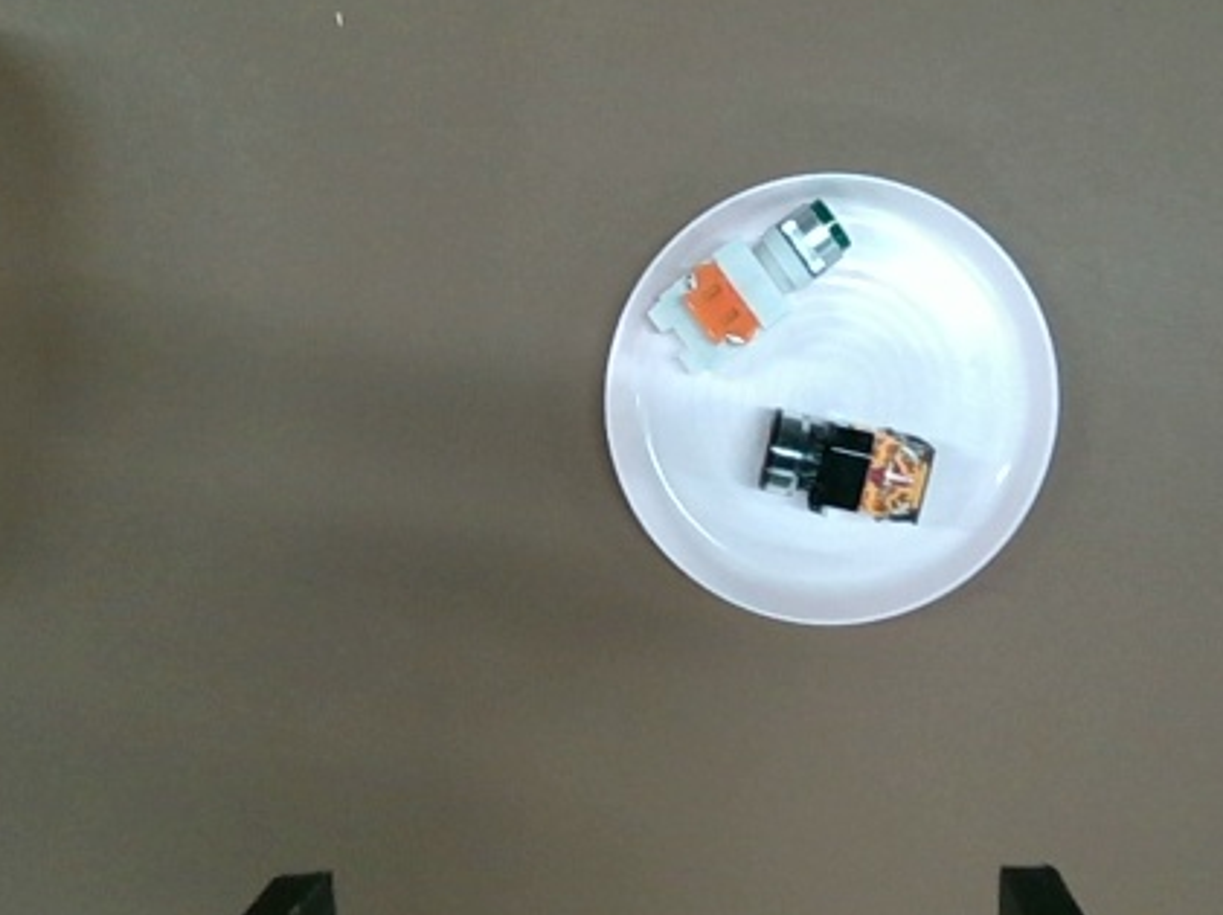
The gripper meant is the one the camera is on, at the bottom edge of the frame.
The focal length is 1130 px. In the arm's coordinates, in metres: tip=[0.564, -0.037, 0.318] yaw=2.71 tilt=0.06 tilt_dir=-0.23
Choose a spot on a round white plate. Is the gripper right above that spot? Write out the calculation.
Round white plate: pixel (919, 338)
Going straight down, the gripper lands at: (754, 525)
Offset right in the picture ≈ 0.068 m
Offset up in the picture ≈ 0.079 m
Picture right, in the arm's axes = (cos(yaw), sin(yaw)) = (cos(2.71), sin(2.71)) = (-0.908, 0.418)
Picture up, in the arm's axes = (-sin(yaw), cos(yaw)) = (-0.418, -0.908)
Move = offset right × picture right + offset up × picture up = 0.068 × (-0.908, 0.418) + 0.079 × (-0.418, -0.908) = (-0.095, -0.043) m
Goal = tip + move = (0.564, -0.037) + (-0.095, -0.043) = (0.469, -0.080) m
Length of the move = √((-0.095)² + (-0.043)²) = 0.104 m
Lined up (within 0.02 m)? 0.104 ≥ 0.02, so no
